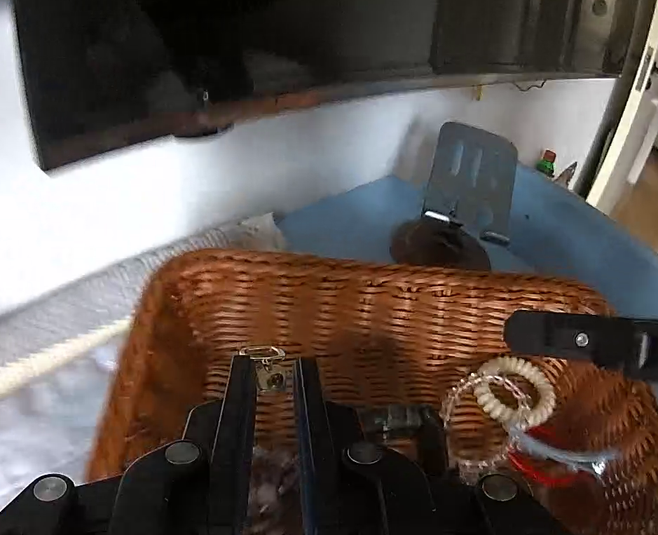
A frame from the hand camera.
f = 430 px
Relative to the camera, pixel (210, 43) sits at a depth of 12.9cm.
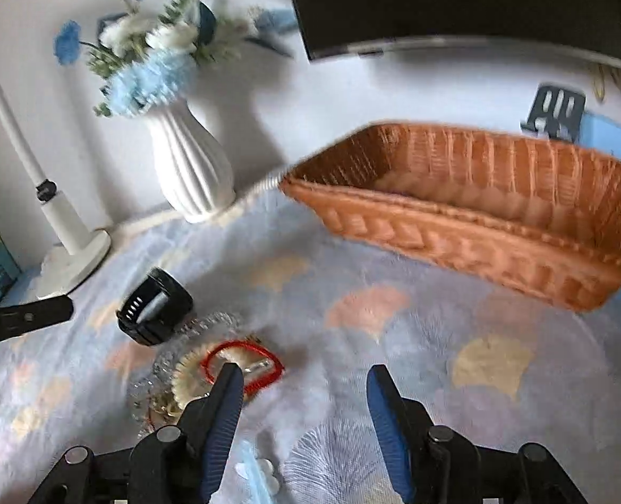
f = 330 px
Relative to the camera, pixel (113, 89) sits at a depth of 28.1cm.
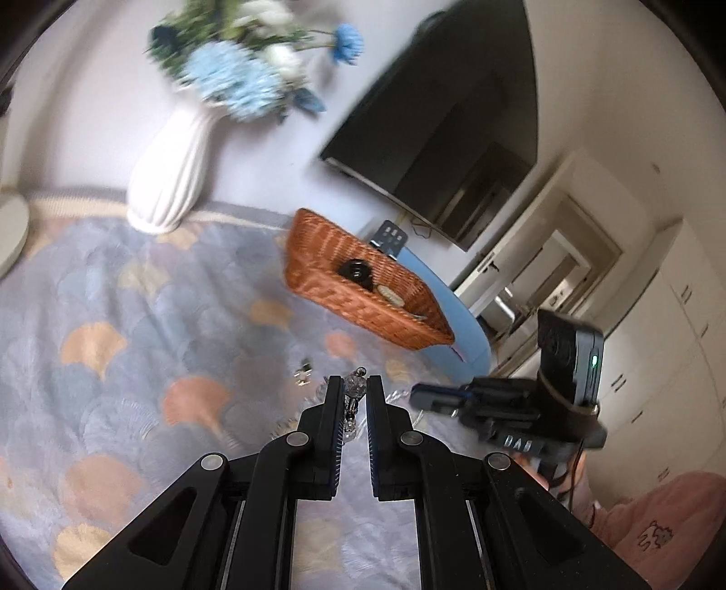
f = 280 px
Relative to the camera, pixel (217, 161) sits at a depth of 33.3cm.
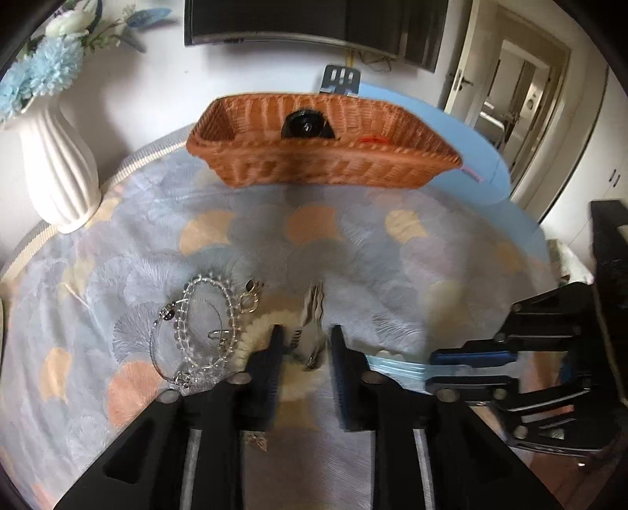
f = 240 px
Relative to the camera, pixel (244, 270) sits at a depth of 17.7cm.
